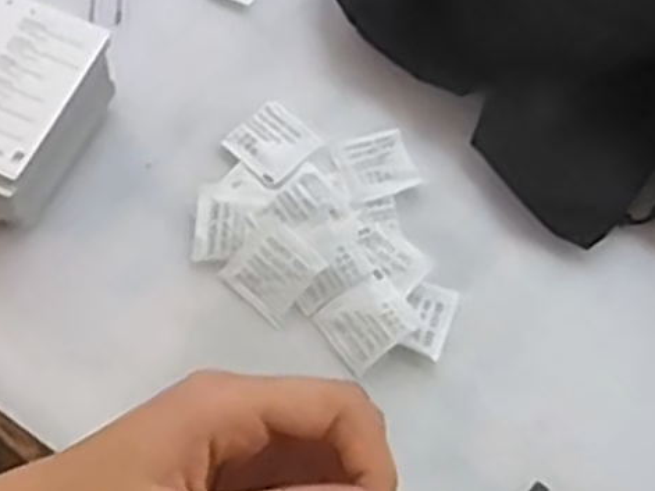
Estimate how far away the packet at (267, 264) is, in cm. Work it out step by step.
Edges: (303, 236), (246, 302)
True size ≈ 4.4 cm
Size in pixels = √((303 - 246)² + (302 - 236)²) = 87 px
Focal length ≈ 1070 px
Distance from the camera = focal length × true size / size in pixels = 1070 × 4.4 / 87 = 54.1 cm
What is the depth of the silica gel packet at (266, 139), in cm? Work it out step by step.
Edges: (246, 169), (299, 117)
True size ≈ 3.9 cm
Size in pixels = √((299 - 246)² + (169 - 117)²) = 74 px
Distance from the camera = focal length × true size / size in pixels = 1070 × 3.9 / 74 = 56.4 cm
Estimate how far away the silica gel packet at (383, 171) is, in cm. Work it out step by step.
Edges: (345, 179), (408, 151)
True size ≈ 3.7 cm
Size in pixels = √((408 - 345)² + (179 - 151)²) = 69 px
Distance from the camera = focal length × true size / size in pixels = 1070 × 3.7 / 69 = 57.4 cm
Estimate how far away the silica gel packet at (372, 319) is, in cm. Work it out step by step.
Edges: (333, 350), (401, 292)
True size ≈ 4.4 cm
Size in pixels = √((401 - 333)² + (350 - 292)²) = 89 px
Distance from the camera = focal length × true size / size in pixels = 1070 × 4.4 / 89 = 52.9 cm
